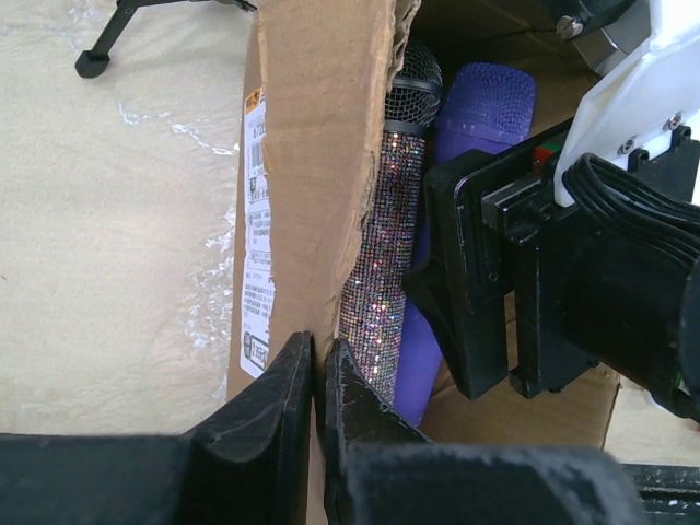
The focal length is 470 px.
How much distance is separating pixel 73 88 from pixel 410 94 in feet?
0.74

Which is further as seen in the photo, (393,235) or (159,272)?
(159,272)

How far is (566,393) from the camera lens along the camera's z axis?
0.777ft

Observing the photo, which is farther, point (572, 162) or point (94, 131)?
point (94, 131)

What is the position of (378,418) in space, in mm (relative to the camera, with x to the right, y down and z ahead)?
(5, 27, 81)

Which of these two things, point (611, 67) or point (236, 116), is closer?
point (611, 67)

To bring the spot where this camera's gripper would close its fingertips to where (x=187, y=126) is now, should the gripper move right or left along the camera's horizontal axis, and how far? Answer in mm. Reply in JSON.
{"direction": "left", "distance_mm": 99}

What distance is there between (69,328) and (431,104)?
0.29 metres

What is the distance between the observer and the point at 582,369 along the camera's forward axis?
17.7 centimetres

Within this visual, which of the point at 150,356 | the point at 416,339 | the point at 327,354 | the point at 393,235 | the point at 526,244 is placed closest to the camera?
the point at 327,354

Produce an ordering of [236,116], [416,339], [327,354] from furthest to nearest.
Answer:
[236,116], [416,339], [327,354]

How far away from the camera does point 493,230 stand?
0.15 m

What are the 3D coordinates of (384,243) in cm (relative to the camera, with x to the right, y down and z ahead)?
(1.8, -1.0, 24.8)

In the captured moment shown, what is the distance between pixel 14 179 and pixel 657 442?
0.49 meters

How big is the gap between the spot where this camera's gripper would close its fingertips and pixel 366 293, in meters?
0.10

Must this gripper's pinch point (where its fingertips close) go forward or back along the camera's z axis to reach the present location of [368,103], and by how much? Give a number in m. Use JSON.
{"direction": "back", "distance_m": 0.026}

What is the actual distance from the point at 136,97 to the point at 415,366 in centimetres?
24.9

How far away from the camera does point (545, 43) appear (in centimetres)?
22.6

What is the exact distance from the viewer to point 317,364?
0.12 meters

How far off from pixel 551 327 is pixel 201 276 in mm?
239

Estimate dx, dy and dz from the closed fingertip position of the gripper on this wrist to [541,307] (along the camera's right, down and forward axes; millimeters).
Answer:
(70, -10, 4)

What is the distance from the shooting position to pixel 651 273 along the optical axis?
0.13 meters

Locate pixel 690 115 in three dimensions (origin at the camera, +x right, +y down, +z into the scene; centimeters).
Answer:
(10.6, -4.6, 14.6)

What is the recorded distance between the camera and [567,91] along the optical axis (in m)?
0.24

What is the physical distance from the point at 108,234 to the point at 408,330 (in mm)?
214

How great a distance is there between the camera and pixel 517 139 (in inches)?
9.08

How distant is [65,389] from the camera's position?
34.0cm
